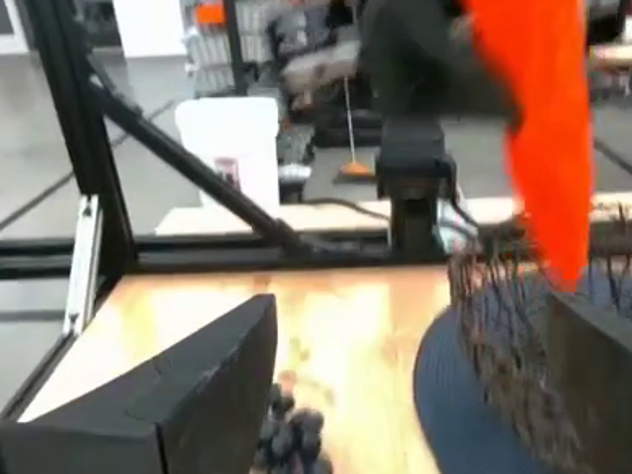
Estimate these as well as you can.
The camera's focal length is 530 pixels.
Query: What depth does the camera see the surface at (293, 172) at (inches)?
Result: 104.3 inches
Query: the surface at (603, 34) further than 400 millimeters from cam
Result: No
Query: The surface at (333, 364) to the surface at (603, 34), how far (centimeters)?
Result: 34.1 centimeters
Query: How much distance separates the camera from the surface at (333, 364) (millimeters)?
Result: 484 millimeters
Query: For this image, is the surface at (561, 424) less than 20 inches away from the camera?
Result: Yes
